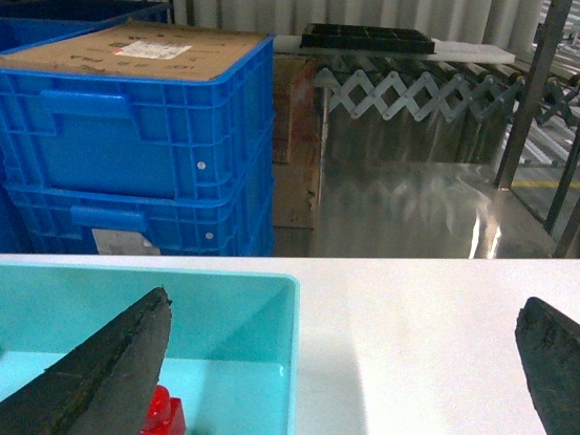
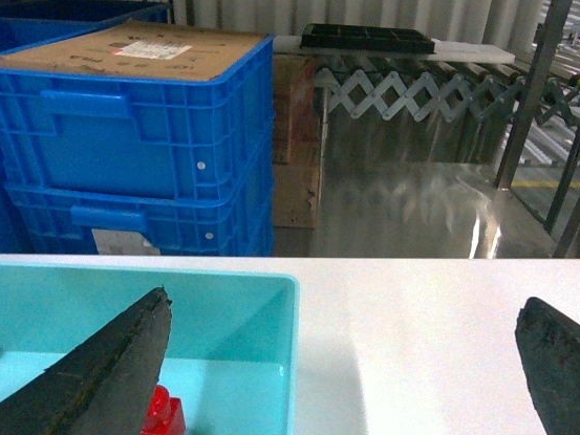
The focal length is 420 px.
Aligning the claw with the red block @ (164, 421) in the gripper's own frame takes 110 mm left and 206 mm down.
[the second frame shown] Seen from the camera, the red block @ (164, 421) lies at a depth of 294 mm.
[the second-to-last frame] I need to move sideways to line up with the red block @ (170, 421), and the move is 106 mm left.
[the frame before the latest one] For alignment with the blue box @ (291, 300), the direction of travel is left.
